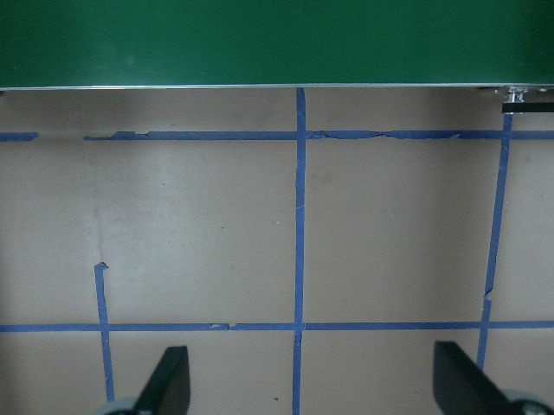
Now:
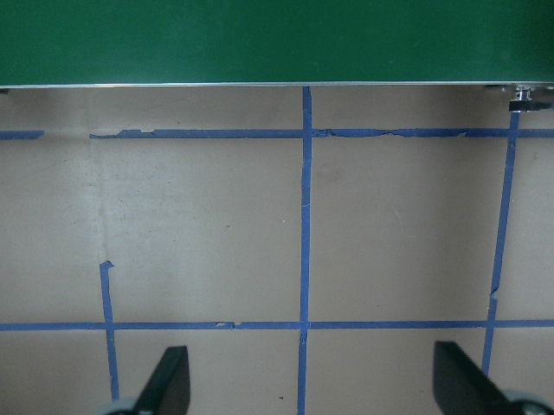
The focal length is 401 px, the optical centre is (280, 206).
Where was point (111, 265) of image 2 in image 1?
[105, 267]
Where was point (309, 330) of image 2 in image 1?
[304, 331]
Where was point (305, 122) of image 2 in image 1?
[300, 124]
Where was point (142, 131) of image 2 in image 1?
[136, 133]
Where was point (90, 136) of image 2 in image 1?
[84, 137]
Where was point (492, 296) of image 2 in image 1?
[487, 298]
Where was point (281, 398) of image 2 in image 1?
[276, 399]
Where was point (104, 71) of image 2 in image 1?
[98, 73]
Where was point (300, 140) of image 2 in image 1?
[295, 142]
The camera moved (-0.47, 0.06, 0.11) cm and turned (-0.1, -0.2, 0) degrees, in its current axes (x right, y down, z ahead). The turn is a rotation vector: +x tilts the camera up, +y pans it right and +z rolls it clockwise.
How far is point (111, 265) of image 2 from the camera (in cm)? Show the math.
Match in image 1: (105, 267)
Lens distortion: small
Corrected for the turn = (105, 267) rotated by (0.1, 0.2, 0) degrees = (107, 266)
Disparity in x = 107 - 111 = -4 px, too small to triangulate
Depth by eye ≈ 49.2 cm
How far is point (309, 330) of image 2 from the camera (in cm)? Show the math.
Match in image 1: (304, 331)
Lens distortion: small
Corrected for the turn = (304, 331) rotated by (0.1, 0.2, 0) degrees = (305, 330)
Disparity in x = 305 - 309 = -4 px, too small to triangulate
Depth by eye ≈ 51.2 cm
